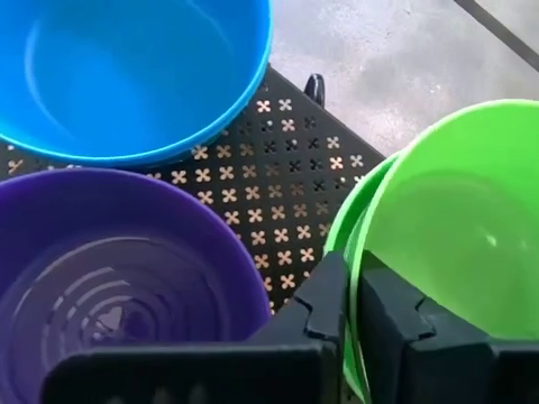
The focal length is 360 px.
Input: To line the gripper up with the blue bowl located at (106, 82) along the image's horizontal axis, should it move left or right?
Output: left
Input: Hey, if someone wanted to slide the purple bowl located at (99, 263) so it lines up with the gripper, would they push it right or left in the photo?
Output: right
Input: To place the purple bowl located at (99, 263) at the blue bowl located at (106, 82), would a person move it down or up in the picture?
Output: up
Input: In the direction the gripper is pointing, would moving 2.1 in take the fingertips beyond the purple bowl located at (99, 263)? Return a boolean.
Output: true
